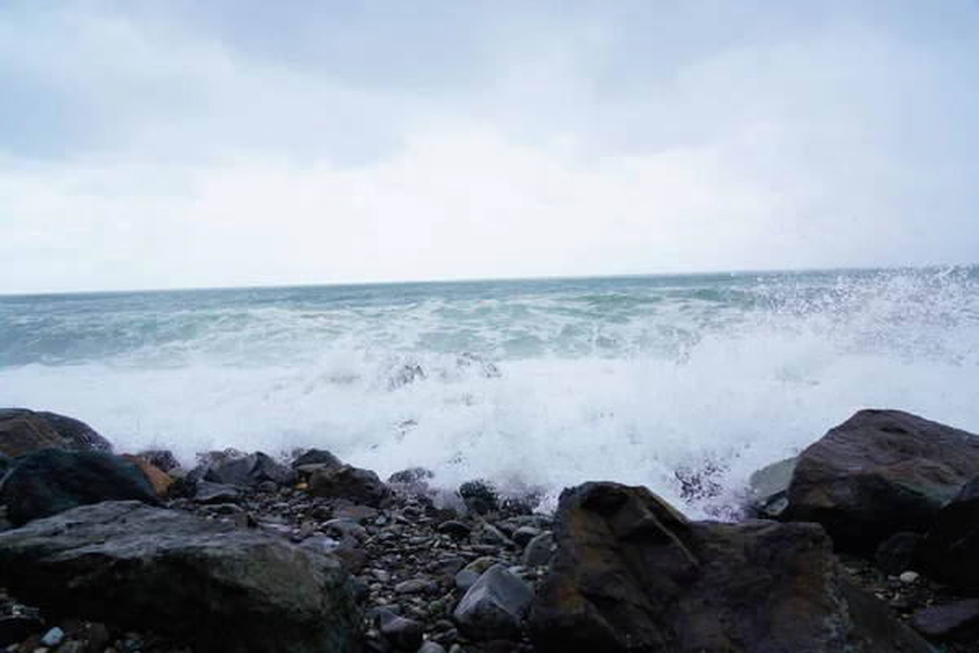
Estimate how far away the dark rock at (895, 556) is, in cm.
310.0
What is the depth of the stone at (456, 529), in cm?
379.9
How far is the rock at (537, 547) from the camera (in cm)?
316.0
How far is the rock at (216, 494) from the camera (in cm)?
455.5
